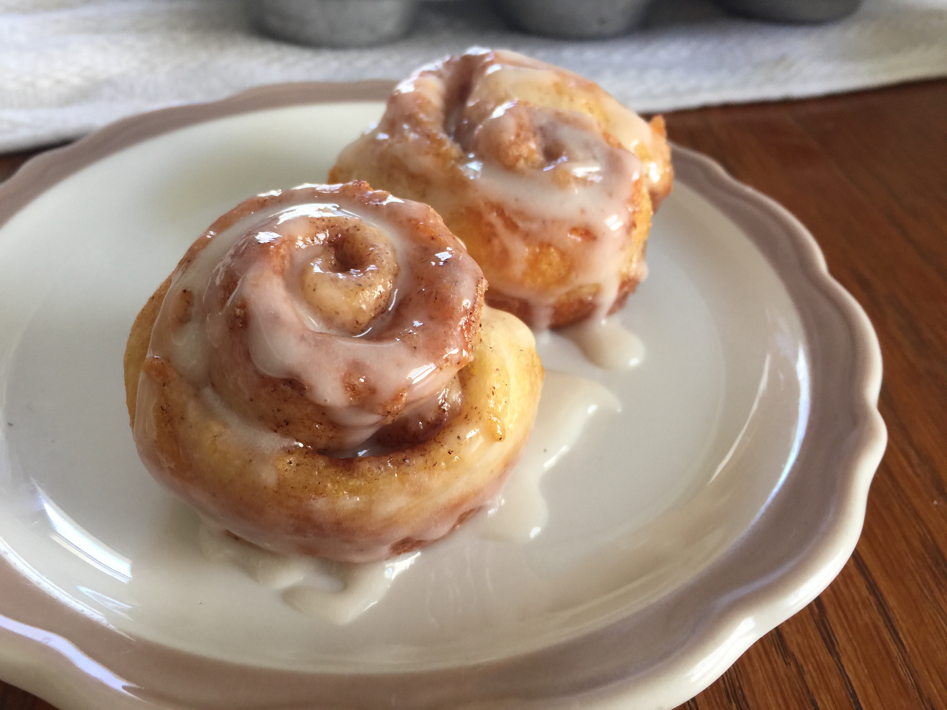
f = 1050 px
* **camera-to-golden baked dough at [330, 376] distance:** 6.7in
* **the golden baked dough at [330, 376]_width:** 2.8in
